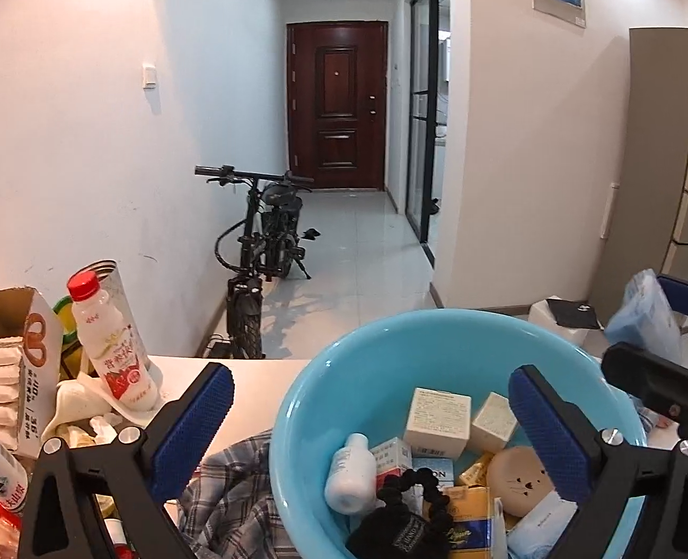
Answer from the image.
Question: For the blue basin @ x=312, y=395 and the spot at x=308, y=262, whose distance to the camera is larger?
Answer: The spot at x=308, y=262.

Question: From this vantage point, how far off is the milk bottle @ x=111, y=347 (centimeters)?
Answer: About 29.2 cm.

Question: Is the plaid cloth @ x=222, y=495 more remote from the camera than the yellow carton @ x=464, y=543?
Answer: Yes.

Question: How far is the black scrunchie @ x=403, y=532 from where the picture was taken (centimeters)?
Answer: About 16.5 cm.

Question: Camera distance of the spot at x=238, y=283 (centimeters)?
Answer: About 125.1 cm.

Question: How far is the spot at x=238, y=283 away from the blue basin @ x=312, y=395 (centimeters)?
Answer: About 108.1 cm.

